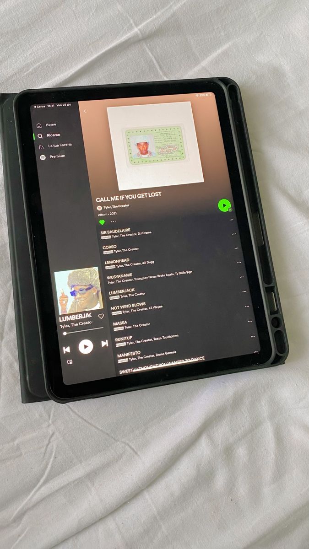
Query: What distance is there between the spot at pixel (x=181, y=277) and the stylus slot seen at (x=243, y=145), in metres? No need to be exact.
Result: Around 0.13 metres.
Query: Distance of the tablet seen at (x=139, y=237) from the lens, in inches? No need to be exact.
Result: Around 23 inches.
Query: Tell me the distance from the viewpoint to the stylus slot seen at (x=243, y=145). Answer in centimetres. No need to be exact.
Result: Around 62 centimetres.
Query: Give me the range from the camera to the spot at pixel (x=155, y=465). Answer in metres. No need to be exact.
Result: Around 0.59 metres.
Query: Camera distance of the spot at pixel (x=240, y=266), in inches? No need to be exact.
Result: Around 24 inches.
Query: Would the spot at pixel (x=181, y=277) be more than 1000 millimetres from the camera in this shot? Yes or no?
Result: No.
